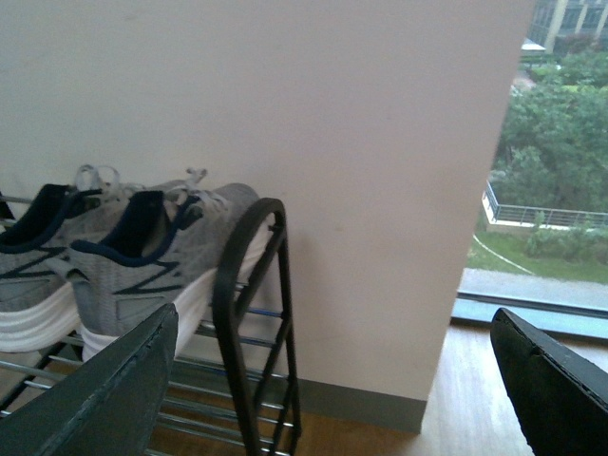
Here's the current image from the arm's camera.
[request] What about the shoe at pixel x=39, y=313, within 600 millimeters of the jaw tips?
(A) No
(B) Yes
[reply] B
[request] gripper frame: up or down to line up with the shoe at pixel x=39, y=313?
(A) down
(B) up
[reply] A
